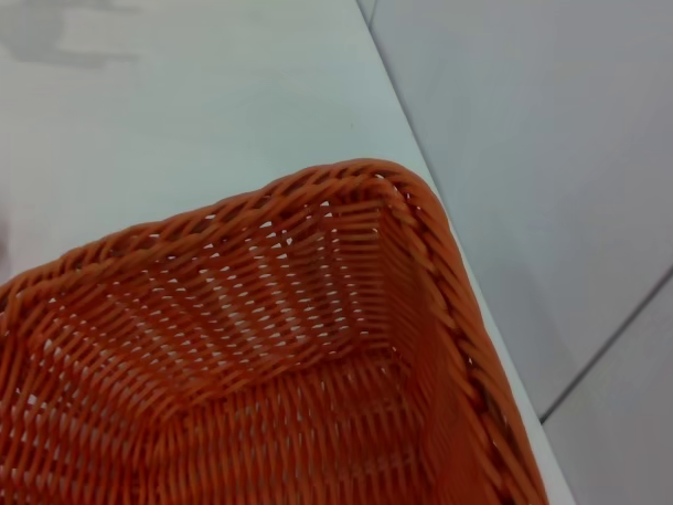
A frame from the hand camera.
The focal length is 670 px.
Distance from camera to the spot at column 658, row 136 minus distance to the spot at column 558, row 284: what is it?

approximately -7.7 cm

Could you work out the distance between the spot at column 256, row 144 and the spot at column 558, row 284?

approximately 24.5 cm

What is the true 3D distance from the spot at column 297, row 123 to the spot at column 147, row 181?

approximately 12.9 cm

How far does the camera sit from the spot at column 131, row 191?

approximately 44.2 cm

